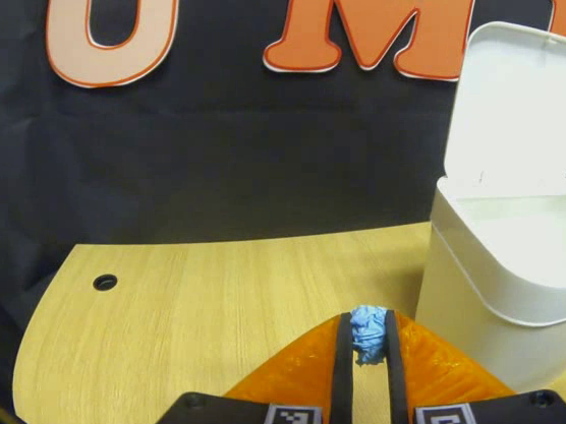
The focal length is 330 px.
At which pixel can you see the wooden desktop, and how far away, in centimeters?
[192, 335], 48.7 centimeters

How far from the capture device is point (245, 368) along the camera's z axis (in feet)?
1.411

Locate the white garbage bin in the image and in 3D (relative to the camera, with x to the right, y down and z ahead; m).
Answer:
[529,292], at (0.157, 0.068, 0.162)

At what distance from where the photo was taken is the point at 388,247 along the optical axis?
2.196 ft

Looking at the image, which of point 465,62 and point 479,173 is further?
point 479,173

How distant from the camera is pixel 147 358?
435 mm

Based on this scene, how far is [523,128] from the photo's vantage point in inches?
10.42

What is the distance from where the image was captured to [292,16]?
1.318 feet

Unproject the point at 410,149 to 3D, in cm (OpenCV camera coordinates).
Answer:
(24.8, -13.7, 58.4)

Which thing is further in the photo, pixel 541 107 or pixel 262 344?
pixel 262 344

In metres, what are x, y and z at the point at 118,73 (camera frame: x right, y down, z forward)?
(-0.286, -0.235, 0.436)

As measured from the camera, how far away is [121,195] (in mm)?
590

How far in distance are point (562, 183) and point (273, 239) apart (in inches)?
22.29

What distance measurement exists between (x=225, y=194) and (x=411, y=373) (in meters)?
0.558

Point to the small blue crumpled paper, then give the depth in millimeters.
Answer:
(369,331), 126 millimeters

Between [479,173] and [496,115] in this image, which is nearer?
[496,115]

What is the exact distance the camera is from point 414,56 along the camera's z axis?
0.445 m

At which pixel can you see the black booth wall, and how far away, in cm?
[172, 161], 55.5 cm

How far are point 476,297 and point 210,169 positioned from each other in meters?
0.487

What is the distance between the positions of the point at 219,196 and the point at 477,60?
0.508 meters

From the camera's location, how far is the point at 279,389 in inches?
3.29
